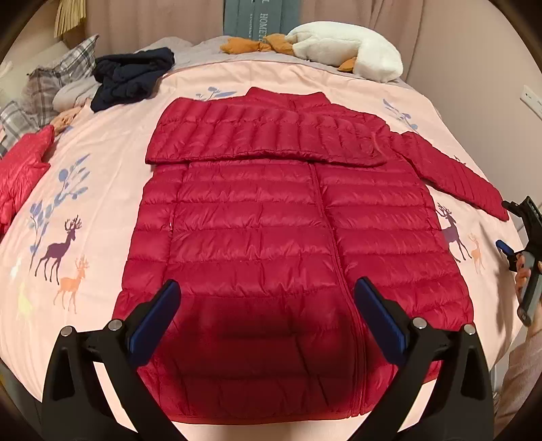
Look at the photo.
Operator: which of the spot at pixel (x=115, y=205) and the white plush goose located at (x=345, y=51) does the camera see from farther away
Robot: the white plush goose located at (x=345, y=51)
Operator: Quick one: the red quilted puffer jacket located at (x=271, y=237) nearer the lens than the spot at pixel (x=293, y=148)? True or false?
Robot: true
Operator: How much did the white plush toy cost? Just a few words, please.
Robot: Can't tell from the photo.
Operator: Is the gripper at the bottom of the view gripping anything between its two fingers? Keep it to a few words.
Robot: No, its jaws are open and empty.
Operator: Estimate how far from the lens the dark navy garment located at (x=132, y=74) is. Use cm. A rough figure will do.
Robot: approximately 42 centimeters
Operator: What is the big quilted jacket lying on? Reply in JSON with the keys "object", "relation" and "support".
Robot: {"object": "red quilted jacket", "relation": "on", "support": "bed"}
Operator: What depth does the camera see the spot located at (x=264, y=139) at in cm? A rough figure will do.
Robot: approximately 28 centimeters
